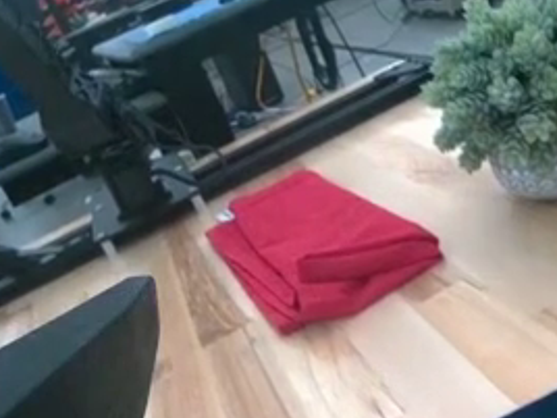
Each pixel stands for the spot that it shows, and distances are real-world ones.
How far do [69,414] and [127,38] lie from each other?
1.258m

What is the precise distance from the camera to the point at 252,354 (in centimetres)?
45.9

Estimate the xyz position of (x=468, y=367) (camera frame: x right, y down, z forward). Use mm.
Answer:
(102, 84, 360)

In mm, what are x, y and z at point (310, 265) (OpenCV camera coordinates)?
(22, 38, 463)

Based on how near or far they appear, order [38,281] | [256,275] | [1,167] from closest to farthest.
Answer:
[256,275] < [38,281] < [1,167]

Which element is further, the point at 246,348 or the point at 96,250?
the point at 96,250

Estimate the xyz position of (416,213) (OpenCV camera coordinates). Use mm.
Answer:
(111, 3, 537)

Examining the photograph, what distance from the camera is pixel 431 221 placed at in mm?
517

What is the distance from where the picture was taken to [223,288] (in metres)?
0.561

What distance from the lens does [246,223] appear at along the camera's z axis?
2.059ft

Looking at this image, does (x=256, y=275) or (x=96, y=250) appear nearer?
(x=256, y=275)

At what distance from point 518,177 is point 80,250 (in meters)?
0.494

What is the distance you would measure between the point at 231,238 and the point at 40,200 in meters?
0.582

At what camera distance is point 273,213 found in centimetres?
62.7

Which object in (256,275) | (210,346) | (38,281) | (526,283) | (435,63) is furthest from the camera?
(38,281)

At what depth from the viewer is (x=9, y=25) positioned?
0.602 m

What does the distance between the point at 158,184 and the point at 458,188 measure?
1.189 ft

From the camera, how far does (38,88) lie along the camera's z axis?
0.652 metres

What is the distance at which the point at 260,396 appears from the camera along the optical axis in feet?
1.358

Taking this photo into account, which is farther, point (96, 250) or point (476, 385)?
point (96, 250)

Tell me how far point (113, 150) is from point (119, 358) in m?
0.665

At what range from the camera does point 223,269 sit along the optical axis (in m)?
0.594

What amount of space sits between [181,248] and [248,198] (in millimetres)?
83
